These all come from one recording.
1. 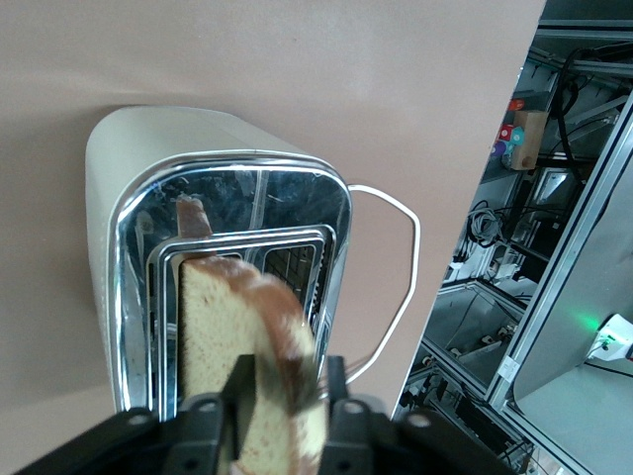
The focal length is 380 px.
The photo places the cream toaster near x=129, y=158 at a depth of 20 cm.
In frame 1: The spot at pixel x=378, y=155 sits 50 cm from the camera.
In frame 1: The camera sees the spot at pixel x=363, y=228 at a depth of 54 cm.
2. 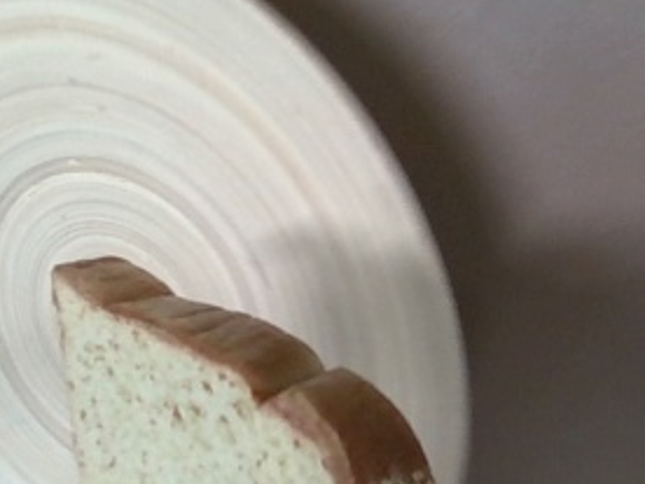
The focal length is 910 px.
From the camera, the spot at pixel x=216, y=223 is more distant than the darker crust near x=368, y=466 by 17 cm.
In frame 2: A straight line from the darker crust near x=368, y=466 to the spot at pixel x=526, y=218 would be 15 cm long.
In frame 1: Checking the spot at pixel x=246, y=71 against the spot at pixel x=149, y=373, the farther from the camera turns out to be the spot at pixel x=246, y=71.
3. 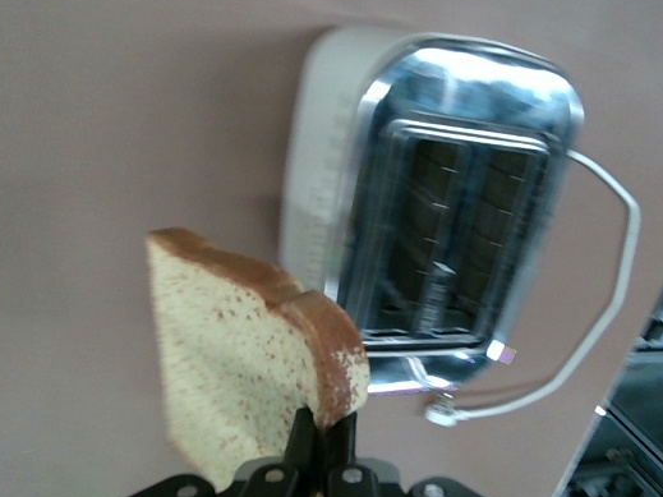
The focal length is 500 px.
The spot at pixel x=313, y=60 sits 40 cm from the camera.
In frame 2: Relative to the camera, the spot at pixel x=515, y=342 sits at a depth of 29 cm.
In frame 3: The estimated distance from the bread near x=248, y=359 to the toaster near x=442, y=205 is 19 cm.
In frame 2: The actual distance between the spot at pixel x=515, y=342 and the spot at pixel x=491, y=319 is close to 1 cm.
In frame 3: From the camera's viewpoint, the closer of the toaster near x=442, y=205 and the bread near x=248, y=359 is the bread.
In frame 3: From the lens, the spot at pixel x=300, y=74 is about 43 cm away.
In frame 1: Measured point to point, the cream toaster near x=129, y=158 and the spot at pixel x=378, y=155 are 35 cm apart.
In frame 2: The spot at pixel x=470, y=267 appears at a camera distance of 29 cm.
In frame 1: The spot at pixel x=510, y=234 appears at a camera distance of 213 cm.
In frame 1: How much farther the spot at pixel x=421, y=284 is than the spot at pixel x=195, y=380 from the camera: 45 cm.
